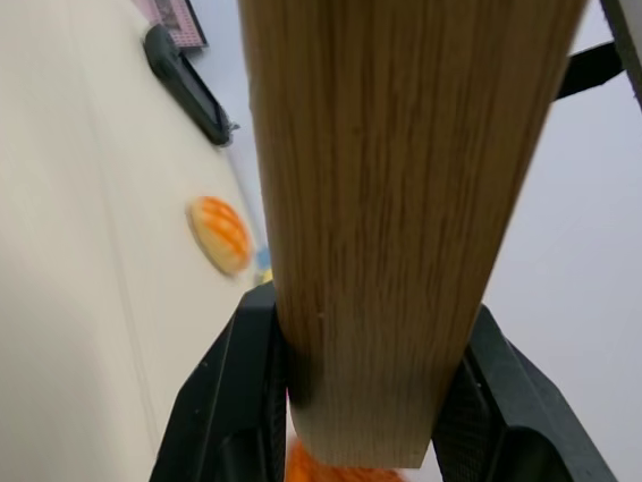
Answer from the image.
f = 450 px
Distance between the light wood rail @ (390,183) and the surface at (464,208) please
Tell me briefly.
Looks like 0.4 inches.

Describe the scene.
A black gripper has a piece of wood between its fingers, seen close up. Behind it is a pale surface with a bread-like orange and tan item and a dark handheld-looking object, and the view is tilted.

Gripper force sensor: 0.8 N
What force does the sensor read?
0.8 N

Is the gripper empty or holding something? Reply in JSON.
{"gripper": "holding something"}

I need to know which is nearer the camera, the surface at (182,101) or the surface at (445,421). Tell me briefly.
The surface at (445,421) is closest.

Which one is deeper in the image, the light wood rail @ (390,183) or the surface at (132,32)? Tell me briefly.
Probably the surface at (132,32).

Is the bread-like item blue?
No, it's orange and tan.

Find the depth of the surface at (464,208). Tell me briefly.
That's 2.1 inches.

